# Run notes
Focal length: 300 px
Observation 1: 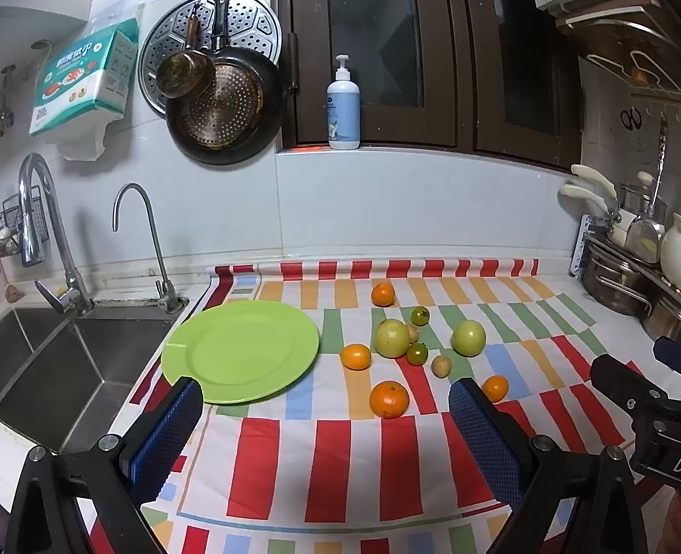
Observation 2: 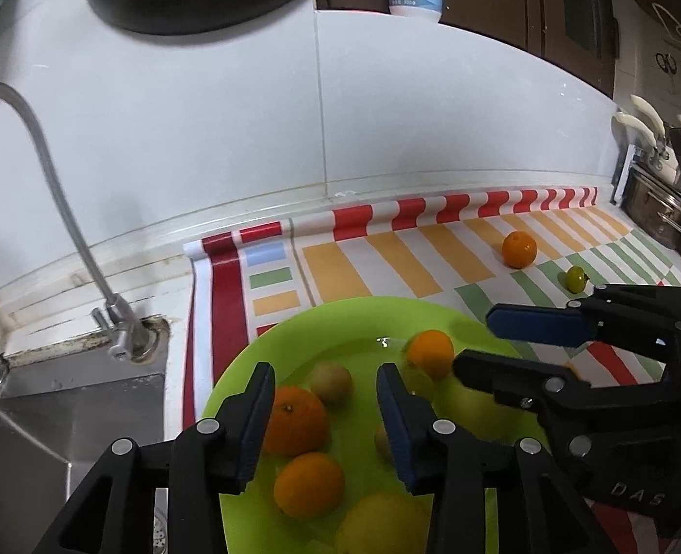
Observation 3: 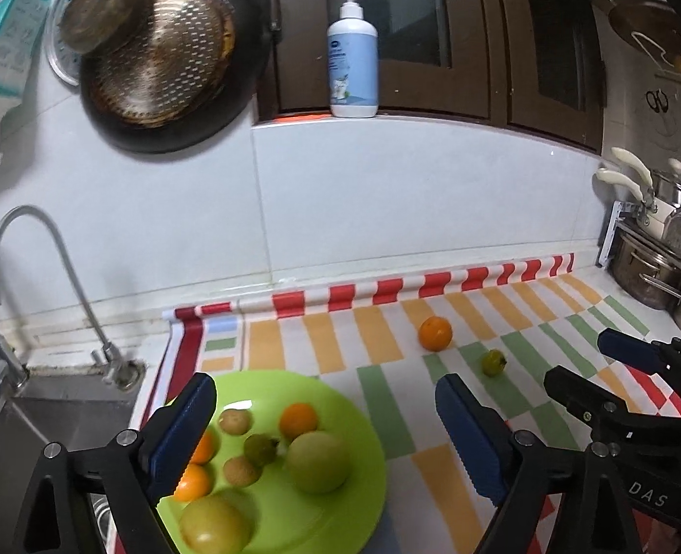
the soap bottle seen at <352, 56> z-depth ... 28 cm.
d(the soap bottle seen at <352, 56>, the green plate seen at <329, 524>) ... 45 cm.
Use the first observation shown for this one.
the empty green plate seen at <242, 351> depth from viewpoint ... 38 cm.
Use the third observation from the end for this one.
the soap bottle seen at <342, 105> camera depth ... 47 cm.
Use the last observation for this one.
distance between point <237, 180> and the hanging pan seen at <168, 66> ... 16 cm.
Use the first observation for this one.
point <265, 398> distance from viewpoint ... 31 cm.
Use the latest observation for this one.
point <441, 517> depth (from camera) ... 17 cm.
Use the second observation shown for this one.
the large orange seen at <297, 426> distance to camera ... 14 cm.
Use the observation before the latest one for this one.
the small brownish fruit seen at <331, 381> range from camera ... 17 cm.
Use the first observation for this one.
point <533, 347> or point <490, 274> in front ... Point <533, 347>.
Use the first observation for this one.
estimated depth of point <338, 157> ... 51 cm.
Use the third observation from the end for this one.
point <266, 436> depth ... 27 cm.
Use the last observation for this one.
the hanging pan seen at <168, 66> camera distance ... 20 cm.
